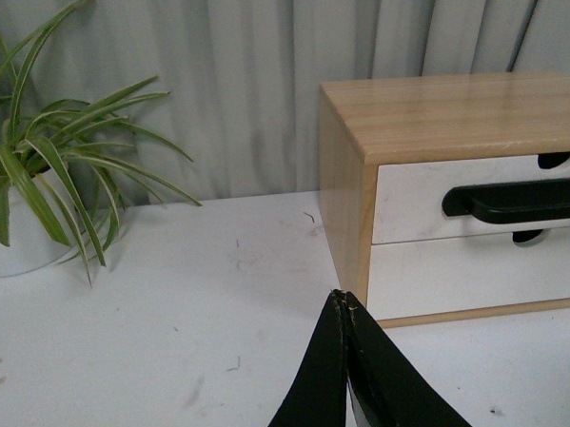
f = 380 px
the handle near (x=564, y=198) side relative to gripper (left/right) - right
the handle near (x=564, y=198) along-axis offset from the gripper tips - 19.8 cm
